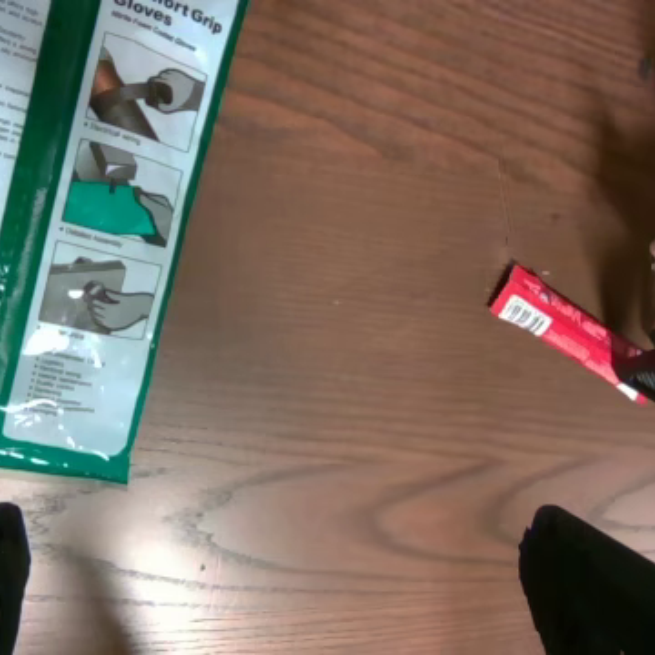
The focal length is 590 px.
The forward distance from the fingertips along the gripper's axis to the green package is 192mm.
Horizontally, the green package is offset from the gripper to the left.
